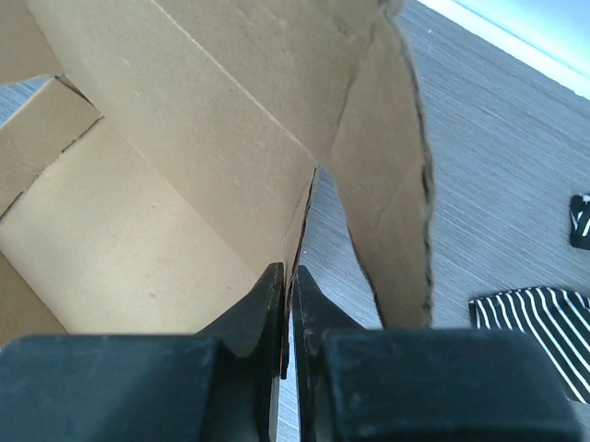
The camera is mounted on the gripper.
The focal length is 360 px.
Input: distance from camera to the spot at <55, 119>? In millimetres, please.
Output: About 331 mm.
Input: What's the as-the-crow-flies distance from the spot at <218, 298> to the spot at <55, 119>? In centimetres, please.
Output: About 22.4 cm.
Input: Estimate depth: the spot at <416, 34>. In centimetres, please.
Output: About 34.6 cm.
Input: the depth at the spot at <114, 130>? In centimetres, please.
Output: About 35.5 cm.
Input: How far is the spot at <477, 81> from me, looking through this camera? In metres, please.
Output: About 0.343 m.
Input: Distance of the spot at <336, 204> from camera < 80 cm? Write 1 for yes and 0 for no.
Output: 1
